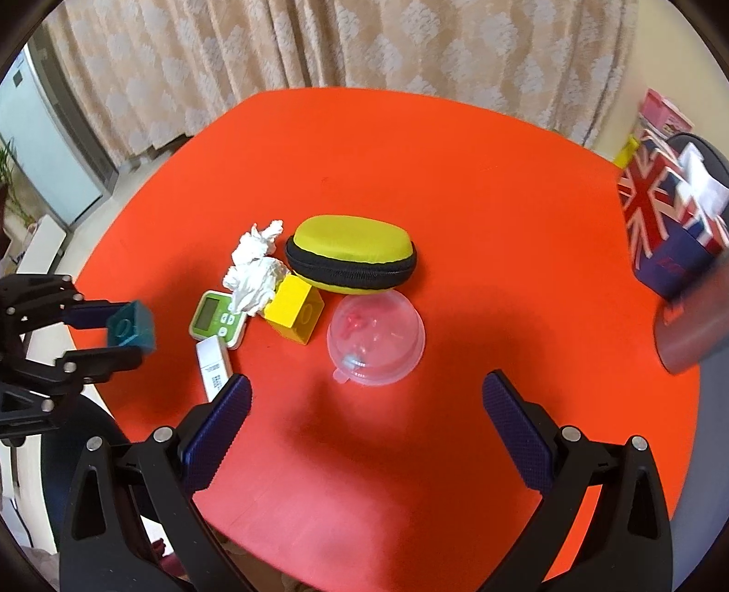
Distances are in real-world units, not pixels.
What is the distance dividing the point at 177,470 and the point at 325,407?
0.109 m

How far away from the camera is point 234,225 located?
0.237 metres

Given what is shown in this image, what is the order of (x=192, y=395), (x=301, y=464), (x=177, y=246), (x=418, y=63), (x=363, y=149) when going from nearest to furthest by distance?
1. (x=301, y=464)
2. (x=192, y=395)
3. (x=177, y=246)
4. (x=363, y=149)
5. (x=418, y=63)

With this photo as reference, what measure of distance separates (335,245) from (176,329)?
0.502 ft

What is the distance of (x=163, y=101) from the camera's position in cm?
88.6

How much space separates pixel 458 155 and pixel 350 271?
20.7 centimetres

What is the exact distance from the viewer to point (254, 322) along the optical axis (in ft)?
0.623

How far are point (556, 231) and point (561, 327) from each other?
0.309 feet

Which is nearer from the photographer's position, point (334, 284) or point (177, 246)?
point (334, 284)

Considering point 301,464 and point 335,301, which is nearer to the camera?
point 301,464

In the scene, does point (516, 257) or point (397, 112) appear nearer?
point (516, 257)

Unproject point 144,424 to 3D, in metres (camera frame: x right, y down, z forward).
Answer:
(-0.172, 0.101, 0.155)

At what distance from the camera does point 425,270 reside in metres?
0.197

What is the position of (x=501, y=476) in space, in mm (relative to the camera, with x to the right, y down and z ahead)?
(80, 106, 127)

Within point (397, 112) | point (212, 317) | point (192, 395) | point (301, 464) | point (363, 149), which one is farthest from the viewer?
point (397, 112)

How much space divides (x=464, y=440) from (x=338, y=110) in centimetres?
40.0

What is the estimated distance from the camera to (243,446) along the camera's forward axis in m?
0.149

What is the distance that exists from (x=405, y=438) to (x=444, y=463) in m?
0.028

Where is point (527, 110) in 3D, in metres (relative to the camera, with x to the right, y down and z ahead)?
(0.647, -0.736, 0.804)

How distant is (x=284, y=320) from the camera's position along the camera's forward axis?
154 mm

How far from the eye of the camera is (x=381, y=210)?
0.228 m

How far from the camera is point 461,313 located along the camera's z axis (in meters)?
0.180

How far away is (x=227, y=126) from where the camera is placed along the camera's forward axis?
0.355 m
